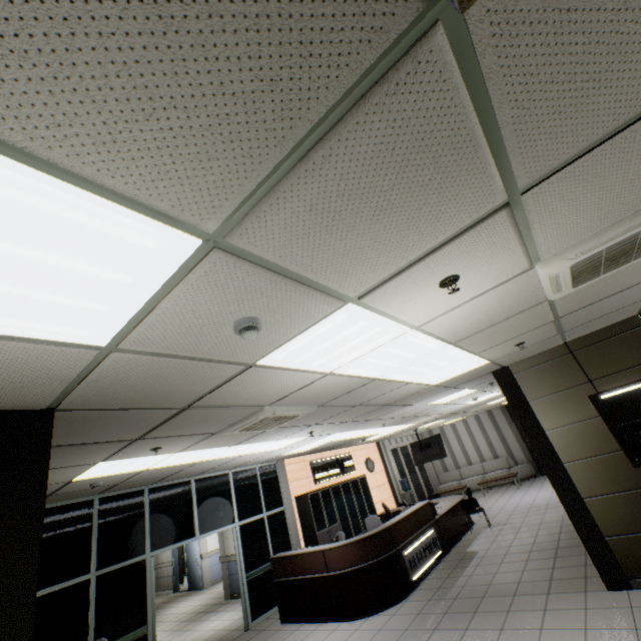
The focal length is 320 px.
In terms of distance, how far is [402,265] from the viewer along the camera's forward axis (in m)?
1.82

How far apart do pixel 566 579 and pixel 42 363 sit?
7.47 metres

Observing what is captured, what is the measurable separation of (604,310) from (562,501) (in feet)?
9.95

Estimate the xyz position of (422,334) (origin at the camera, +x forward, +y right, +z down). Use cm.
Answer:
(297, 94, 13)

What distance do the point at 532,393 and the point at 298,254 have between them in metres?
5.66

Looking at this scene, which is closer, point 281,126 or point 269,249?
point 281,126

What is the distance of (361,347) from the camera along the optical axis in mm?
2830

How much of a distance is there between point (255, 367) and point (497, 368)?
16.0 ft

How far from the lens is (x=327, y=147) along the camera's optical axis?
1.05 meters

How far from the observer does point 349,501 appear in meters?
10.5

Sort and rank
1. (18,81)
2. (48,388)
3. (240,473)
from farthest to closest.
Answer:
1. (240,473)
2. (48,388)
3. (18,81)

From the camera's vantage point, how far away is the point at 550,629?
4039mm

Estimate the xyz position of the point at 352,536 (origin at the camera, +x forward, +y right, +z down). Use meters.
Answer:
(9.89, 0.97, 6.66)

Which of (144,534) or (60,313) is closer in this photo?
(60,313)

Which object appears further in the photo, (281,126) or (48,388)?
(48,388)

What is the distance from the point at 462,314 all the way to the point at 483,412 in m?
16.2

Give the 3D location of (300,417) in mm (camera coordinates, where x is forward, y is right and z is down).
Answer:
(4863, -296, 1467)

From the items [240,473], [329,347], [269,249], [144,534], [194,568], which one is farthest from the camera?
[194,568]

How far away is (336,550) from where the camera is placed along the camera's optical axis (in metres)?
6.41

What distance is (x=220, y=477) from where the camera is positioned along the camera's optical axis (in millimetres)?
8258

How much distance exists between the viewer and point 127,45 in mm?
705

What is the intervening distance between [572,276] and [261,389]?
2.83 m

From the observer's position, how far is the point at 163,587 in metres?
14.1
